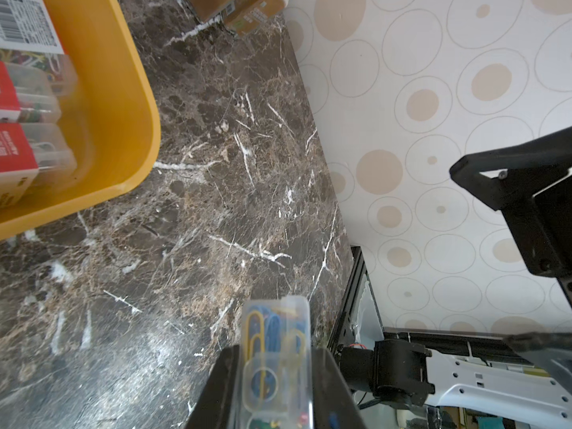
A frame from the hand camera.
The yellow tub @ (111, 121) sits 181 mm from the gripper's fingertips.
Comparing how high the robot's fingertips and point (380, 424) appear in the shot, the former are higher.
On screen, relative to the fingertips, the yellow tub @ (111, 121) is higher.
